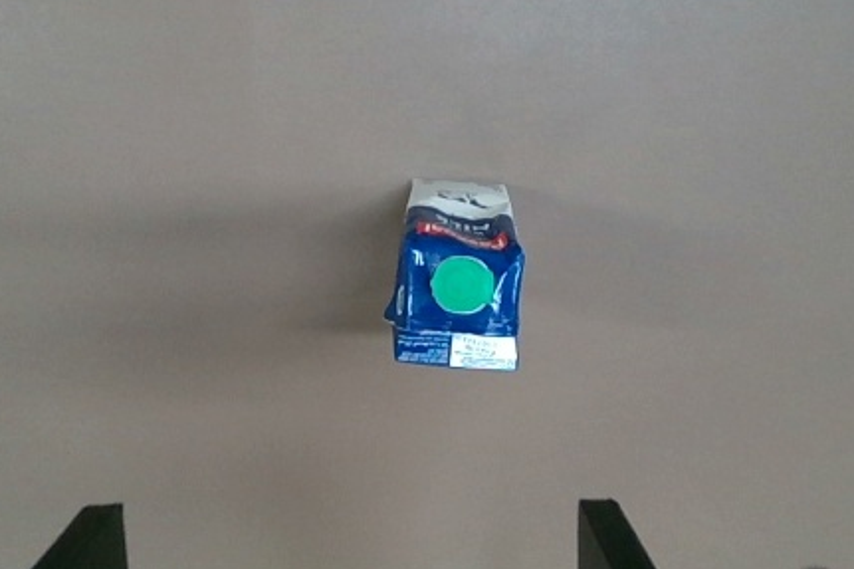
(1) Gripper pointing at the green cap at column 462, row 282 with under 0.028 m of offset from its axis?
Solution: No.
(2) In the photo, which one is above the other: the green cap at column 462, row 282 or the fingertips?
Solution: The green cap at column 462, row 282.
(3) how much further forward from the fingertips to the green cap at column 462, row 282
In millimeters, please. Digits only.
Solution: 264
